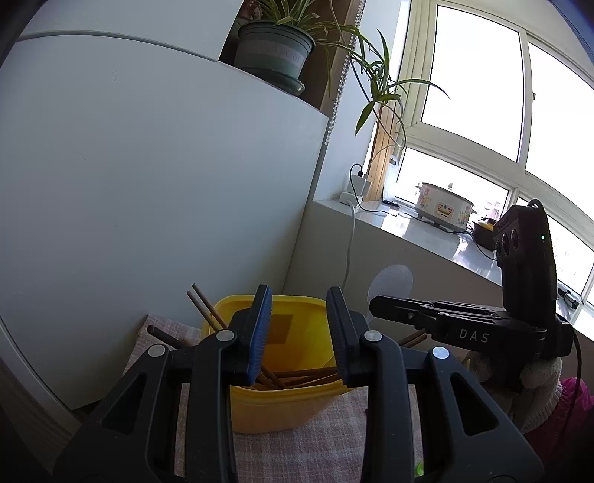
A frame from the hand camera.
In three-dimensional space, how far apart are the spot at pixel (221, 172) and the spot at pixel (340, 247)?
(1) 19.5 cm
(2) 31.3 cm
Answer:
2
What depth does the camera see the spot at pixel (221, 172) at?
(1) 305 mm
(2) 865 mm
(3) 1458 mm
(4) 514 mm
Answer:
1
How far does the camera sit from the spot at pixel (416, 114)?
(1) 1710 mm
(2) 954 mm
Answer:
2
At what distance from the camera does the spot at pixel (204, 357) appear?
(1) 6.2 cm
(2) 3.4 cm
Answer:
1
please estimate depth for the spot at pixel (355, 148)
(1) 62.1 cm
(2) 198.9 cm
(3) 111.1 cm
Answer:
1
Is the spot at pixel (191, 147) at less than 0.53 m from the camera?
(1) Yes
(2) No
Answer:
1
